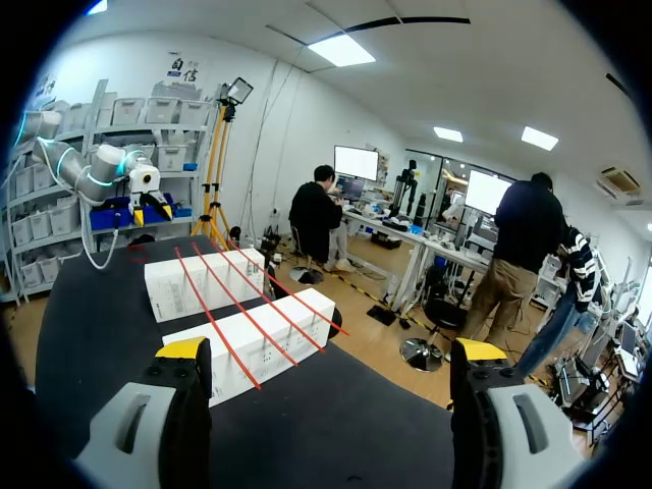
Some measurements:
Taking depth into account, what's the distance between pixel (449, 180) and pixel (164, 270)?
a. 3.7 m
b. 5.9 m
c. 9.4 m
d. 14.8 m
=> b
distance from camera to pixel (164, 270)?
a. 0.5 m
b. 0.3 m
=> b
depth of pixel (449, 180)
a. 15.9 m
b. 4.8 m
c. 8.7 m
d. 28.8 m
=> b
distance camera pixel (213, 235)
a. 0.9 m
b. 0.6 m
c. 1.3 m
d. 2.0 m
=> d
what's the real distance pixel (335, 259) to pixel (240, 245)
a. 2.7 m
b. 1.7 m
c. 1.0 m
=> c
